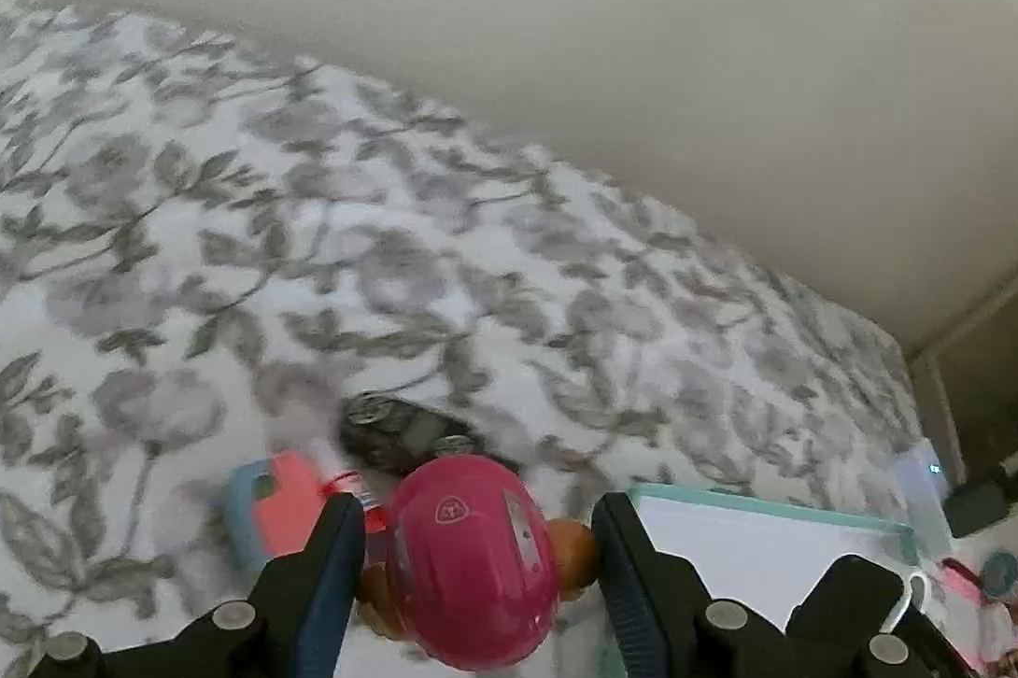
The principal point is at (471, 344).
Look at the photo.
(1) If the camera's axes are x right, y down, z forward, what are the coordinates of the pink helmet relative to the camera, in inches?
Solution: (0.0, 1.4, 3.5)
